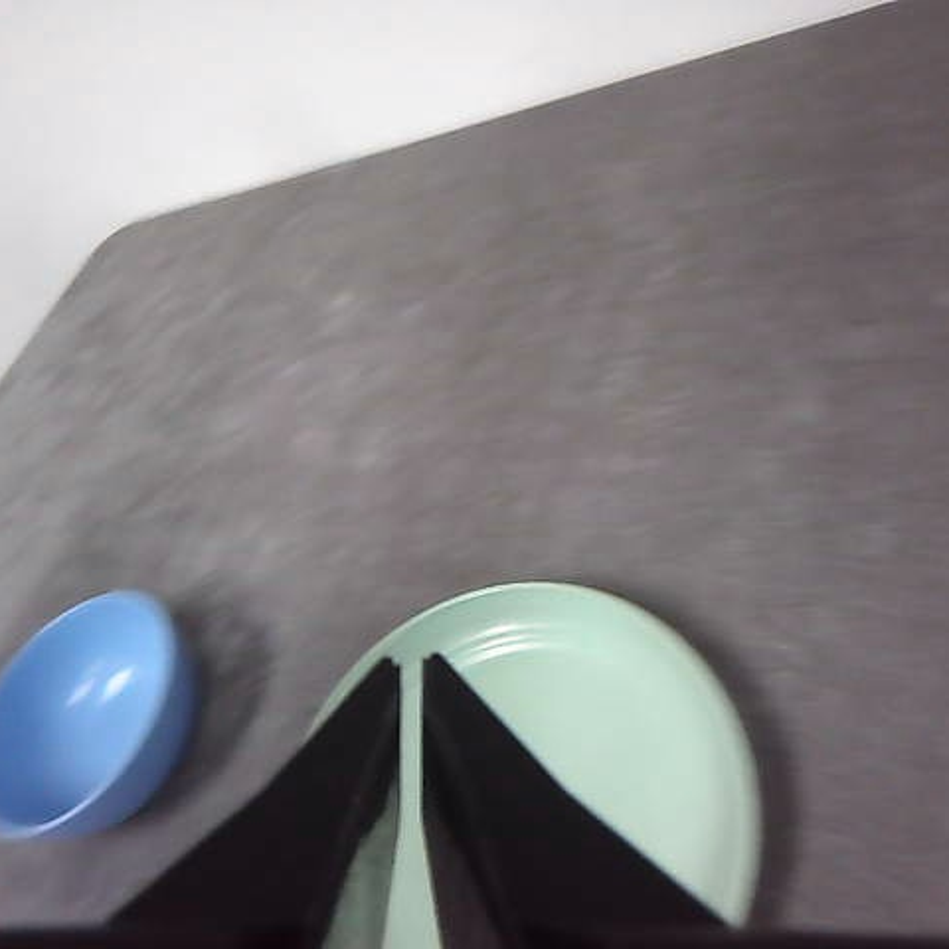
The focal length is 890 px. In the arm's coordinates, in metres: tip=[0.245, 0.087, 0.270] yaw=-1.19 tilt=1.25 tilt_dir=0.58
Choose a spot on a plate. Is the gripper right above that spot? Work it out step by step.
Plate: at (611, 732)
Spot straight below the gripper: below the picture
Gap right in the picture ≈ -0.040 m
Gap up in the picture ≈ 0.128 m
Picture right, in the arm's axes = (cos(yaw), sin(yaw)) = (cos(-1.19), sin(-1.19)) = (0.372, -0.928)
Picture up, in the arm's axes = (-sin(yaw), cos(yaw)) = (0.928, 0.372)
Move = gap right · picture right + gap up · picture up = -0.040 · (0.372, -0.928) + 0.128 · (0.928, 0.372) = (0.104, 0.085) m
New position = tip + move = (0.245, 0.087) + (0.104, 0.085) = (0.349, 0.172) m
Distance to move = √(0.104² + 0.085²) = 0.134 m
Lined up (within 0.02 m)? 0.134 ≥ 0.02, so no
